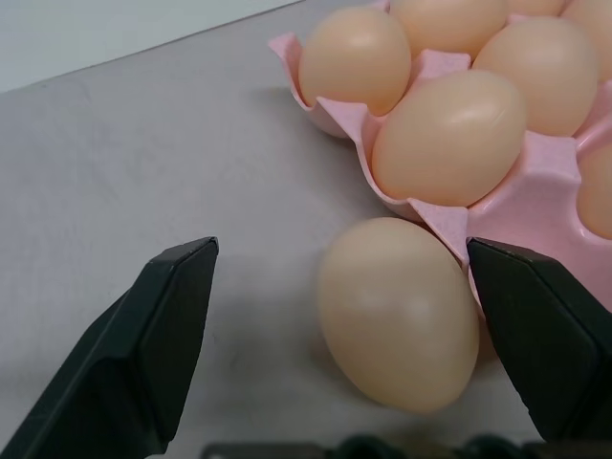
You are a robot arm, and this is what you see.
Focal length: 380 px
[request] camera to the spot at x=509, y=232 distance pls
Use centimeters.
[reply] 11.2
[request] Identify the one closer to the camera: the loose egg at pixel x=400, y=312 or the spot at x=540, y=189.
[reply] loose egg at pixel x=400, y=312
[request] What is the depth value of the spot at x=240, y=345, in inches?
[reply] 4.1
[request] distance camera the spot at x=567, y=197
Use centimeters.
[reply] 11.0
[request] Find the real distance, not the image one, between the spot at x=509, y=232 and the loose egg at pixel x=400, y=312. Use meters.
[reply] 0.054
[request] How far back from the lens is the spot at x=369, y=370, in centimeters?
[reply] 8.5
